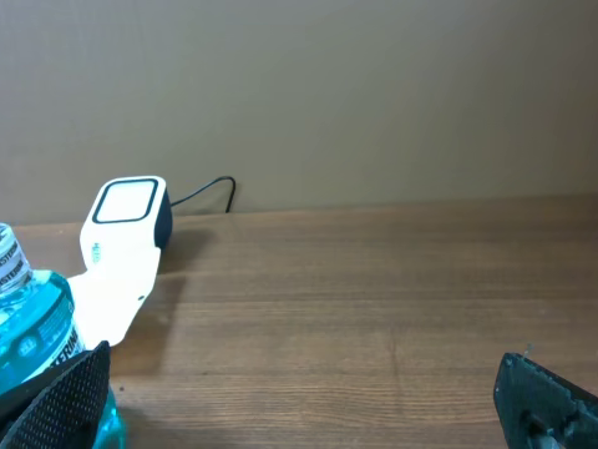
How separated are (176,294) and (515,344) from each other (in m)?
0.34

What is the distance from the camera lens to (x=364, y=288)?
1.422 ft

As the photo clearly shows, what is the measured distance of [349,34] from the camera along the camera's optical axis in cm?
52.7

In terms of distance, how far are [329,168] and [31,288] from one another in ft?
1.49

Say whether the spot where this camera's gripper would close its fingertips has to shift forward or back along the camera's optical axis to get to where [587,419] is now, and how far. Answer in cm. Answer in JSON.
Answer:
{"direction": "back", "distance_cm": 3.0}

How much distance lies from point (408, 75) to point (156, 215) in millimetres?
378

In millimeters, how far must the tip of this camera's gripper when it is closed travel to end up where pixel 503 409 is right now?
47

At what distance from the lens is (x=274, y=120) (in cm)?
58.1

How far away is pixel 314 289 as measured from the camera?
17.23 inches

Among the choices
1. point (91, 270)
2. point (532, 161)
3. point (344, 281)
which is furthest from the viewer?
point (532, 161)

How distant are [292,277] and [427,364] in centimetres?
18.3

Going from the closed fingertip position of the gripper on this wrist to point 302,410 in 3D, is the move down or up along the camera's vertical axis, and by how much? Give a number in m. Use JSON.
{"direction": "down", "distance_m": 0.104}

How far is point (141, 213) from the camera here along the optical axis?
49.0cm

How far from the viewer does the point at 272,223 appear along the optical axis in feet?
1.95

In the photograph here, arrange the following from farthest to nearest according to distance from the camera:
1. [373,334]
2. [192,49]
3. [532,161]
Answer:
[532,161] → [192,49] → [373,334]

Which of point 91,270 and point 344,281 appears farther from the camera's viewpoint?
point 91,270

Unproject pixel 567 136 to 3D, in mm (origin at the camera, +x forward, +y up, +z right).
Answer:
(576, 127, 388)

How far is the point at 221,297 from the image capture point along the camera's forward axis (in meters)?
0.44

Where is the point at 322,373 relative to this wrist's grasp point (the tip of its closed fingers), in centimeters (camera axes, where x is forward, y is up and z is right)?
(23.7, -8.8, 1.9)

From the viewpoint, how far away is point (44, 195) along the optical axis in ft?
2.12

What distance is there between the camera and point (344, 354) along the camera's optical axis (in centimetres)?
34.9

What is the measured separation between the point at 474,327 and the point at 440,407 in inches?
3.93

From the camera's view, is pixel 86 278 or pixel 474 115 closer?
pixel 86 278

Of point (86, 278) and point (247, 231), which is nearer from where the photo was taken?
point (86, 278)

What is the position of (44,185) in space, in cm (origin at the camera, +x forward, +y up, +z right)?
(63.8, 6.2, -40.3)

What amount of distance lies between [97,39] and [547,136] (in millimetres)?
642

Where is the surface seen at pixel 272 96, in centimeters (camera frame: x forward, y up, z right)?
(56.6, 17.9, -3.7)
